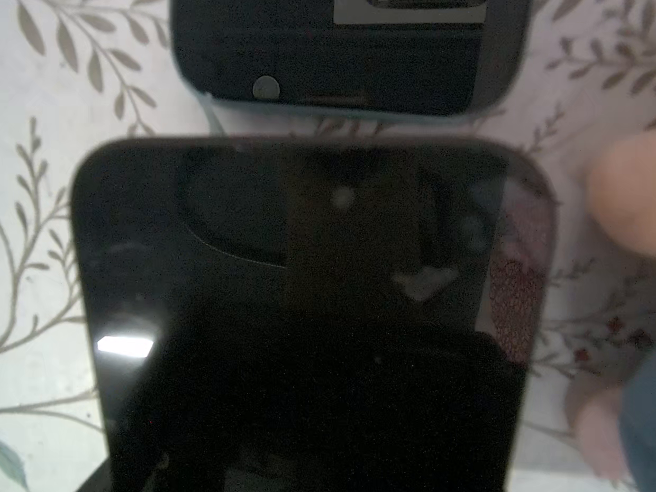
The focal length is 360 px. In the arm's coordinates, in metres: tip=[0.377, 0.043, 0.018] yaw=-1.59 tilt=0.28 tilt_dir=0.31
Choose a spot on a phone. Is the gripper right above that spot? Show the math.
Phone: pixel (365, 24)
Going straight down, the gripper lands at: (291, 431)
Offset right in the picture ≈ 0.016 m
Offset up in the picture ≈ 0.094 m
Picture right, in the arm's axes = (cos(yaw), sin(yaw)) = (cos(-1.59), sin(-1.59)) = (-0.019, -1.000)
Picture up, in the arm's axes = (-sin(yaw), cos(yaw)) = (1.000, -0.019)
Move = offset right × picture right + offset up × picture up = 0.016 × (-0.019, -1.000) + 0.094 × (1.000, -0.019) = (0.094, -0.018) m
Goal = tip + move = (0.377, 0.043) + (0.094, -0.018) = (0.471, 0.025) m
Length of the move = √(0.094² + (-0.018)²) = 0.096 m
Lined up (within 0.02 m)? 0.096 ≥ 0.02, so no
